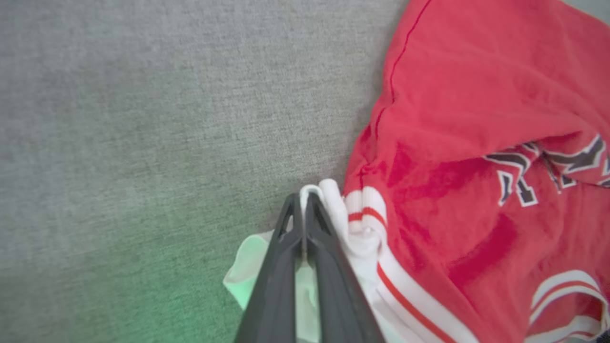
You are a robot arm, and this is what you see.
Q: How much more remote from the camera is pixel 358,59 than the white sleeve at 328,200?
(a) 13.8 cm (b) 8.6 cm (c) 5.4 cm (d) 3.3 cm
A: (d)
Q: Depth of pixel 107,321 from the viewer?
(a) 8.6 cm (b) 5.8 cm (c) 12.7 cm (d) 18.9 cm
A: (a)
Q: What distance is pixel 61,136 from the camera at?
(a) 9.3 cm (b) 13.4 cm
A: (a)
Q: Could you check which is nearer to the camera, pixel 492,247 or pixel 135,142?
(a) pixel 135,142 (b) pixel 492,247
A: (a)
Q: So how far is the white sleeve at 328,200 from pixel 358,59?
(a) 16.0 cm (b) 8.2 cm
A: (b)
